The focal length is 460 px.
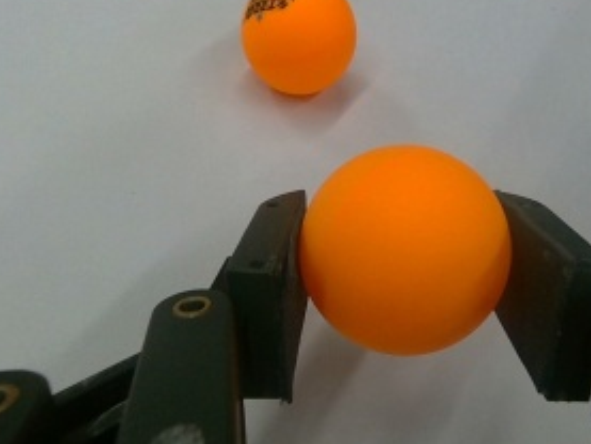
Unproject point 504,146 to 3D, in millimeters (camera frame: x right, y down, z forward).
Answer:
(80, -29, 169)

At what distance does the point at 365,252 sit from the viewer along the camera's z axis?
81 mm

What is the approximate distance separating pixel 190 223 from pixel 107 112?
54mm

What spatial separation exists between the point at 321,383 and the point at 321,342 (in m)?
0.011

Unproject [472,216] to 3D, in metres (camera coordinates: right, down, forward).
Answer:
(0.032, -0.001, 0.082)

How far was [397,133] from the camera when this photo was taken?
0.169 meters

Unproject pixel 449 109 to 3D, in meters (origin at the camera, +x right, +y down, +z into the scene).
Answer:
(0.061, -0.044, 0.177)

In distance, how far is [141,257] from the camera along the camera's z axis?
13.9 centimetres

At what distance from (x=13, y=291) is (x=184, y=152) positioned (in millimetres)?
63

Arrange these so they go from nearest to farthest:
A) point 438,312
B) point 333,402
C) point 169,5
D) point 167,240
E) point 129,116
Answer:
1. point 438,312
2. point 333,402
3. point 167,240
4. point 129,116
5. point 169,5

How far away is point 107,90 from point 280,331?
130 mm

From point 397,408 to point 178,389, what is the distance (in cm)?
7.9

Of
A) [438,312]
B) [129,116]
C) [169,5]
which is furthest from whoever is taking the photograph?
[169,5]

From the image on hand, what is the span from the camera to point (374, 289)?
8.0cm

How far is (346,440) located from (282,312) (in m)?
0.057

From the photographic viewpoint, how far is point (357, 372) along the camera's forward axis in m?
0.124

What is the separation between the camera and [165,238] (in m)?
0.143

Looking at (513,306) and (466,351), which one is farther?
(466,351)

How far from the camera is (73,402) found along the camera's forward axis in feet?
0.226

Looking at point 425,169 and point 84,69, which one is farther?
point 84,69

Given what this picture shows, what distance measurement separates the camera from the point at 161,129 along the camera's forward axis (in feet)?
0.538

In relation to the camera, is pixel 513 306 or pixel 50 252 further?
pixel 50 252

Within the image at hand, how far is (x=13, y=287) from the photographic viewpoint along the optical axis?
13.3cm
